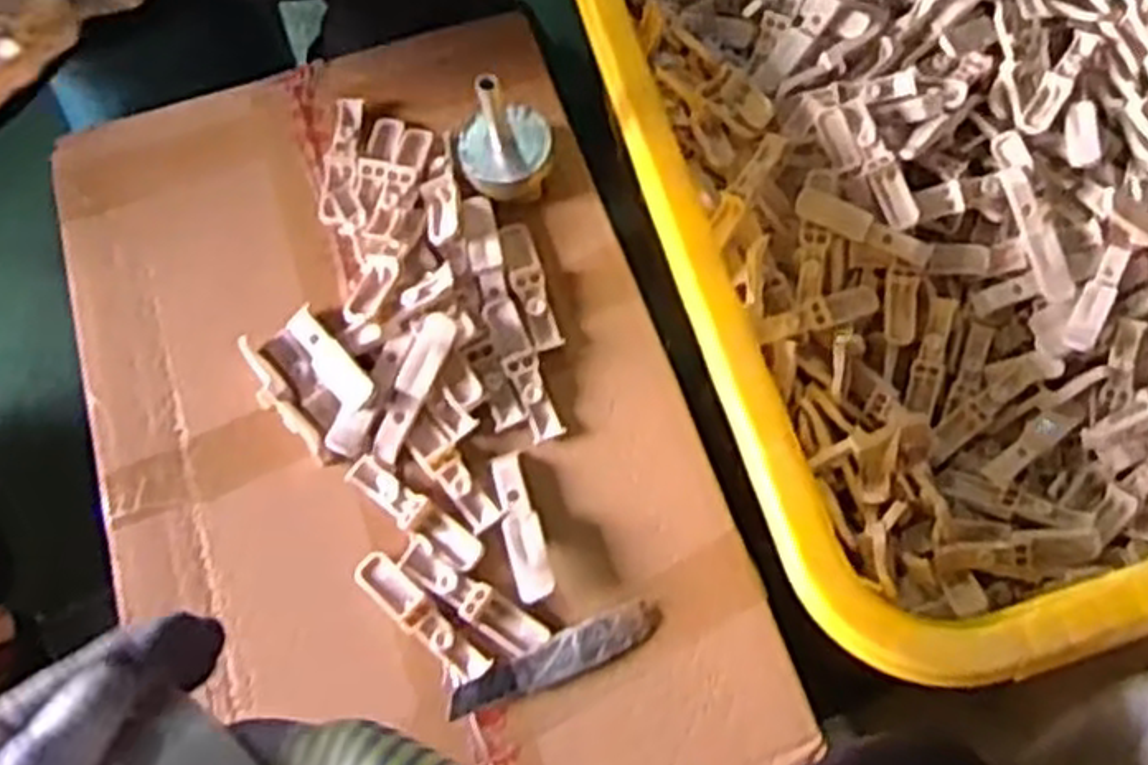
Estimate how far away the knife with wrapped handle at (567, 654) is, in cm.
64.2
